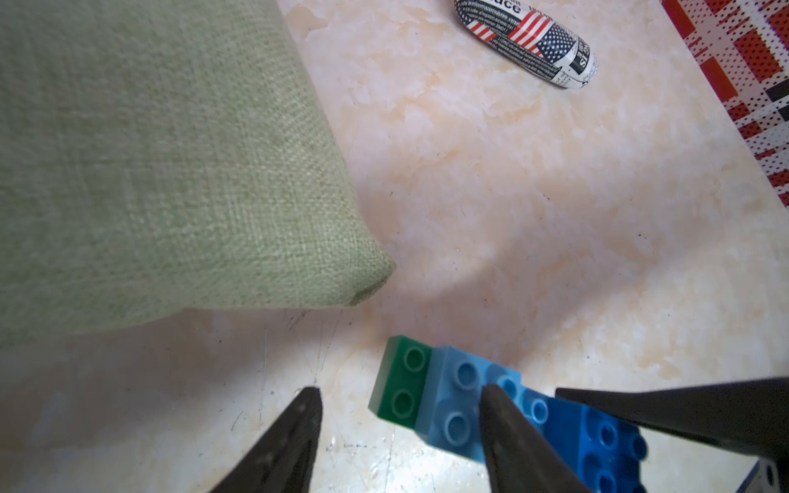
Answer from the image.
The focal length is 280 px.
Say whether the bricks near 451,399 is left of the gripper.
no
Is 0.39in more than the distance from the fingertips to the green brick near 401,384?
no
